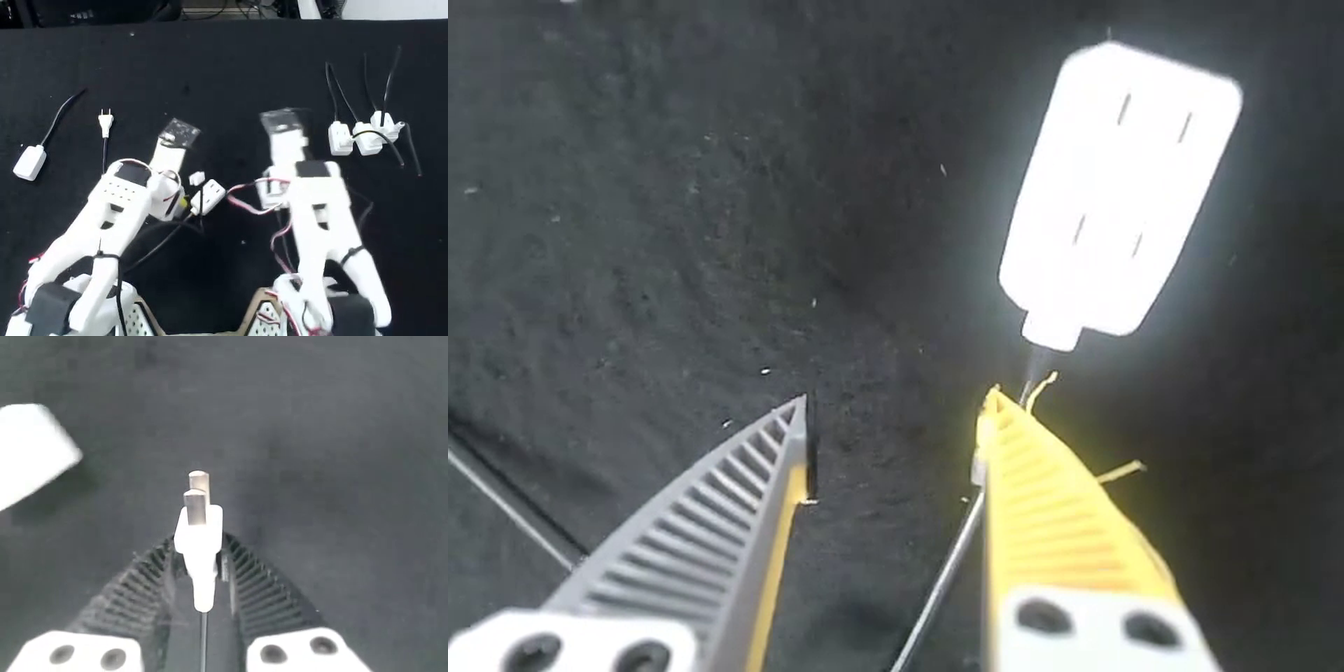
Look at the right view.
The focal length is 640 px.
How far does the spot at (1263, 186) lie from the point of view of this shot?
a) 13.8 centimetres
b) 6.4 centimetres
a
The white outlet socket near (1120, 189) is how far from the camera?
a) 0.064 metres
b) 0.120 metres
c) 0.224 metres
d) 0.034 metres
b
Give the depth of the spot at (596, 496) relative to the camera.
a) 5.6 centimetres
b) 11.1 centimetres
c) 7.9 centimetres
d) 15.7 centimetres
d
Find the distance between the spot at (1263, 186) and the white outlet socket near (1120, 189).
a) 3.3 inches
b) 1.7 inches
b
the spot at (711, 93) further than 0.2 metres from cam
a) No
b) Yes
a
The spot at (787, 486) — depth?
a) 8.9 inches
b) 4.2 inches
b
